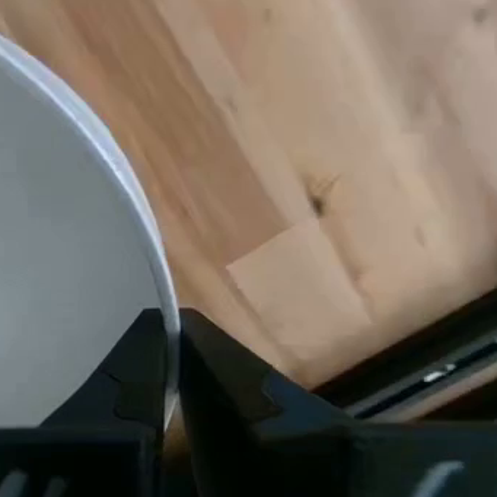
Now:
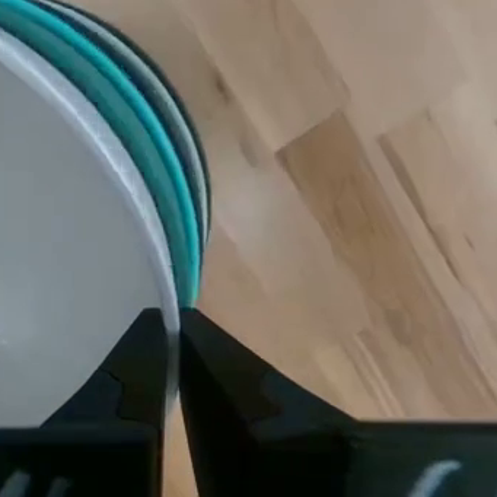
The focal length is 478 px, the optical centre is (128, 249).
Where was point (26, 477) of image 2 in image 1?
on the gripper
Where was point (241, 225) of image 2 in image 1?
out of view
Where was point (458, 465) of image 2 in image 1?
on the gripper
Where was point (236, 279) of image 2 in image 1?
out of view
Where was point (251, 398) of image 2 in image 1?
on the gripper
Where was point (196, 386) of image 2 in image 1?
on the gripper
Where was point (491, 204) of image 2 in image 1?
out of view
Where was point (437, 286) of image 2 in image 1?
out of view
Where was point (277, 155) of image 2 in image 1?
out of view
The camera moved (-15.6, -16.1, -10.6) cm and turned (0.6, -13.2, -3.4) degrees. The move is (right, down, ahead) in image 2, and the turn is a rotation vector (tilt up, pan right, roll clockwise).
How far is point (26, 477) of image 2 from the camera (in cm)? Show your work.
In image 1: it moves with the camera, so can't triangulate
Estimated depth ~ 3.6 cm
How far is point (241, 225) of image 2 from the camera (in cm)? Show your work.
In image 1: out of view, so can't triangulate
Estimated depth ~ 26.5 cm
